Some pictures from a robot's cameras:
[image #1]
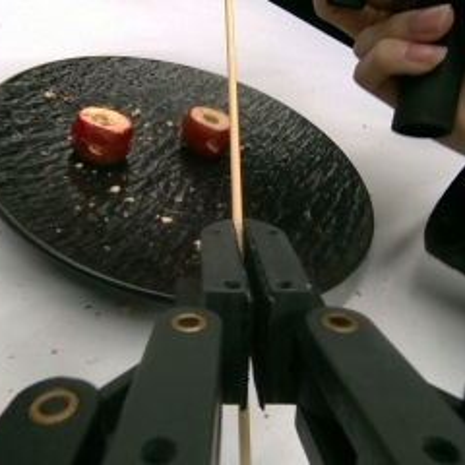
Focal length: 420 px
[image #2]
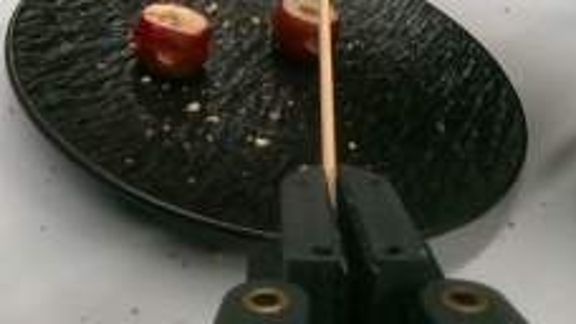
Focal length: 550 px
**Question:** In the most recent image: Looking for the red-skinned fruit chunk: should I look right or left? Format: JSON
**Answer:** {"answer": "left"}

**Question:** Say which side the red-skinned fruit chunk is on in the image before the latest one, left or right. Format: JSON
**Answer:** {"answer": "left"}

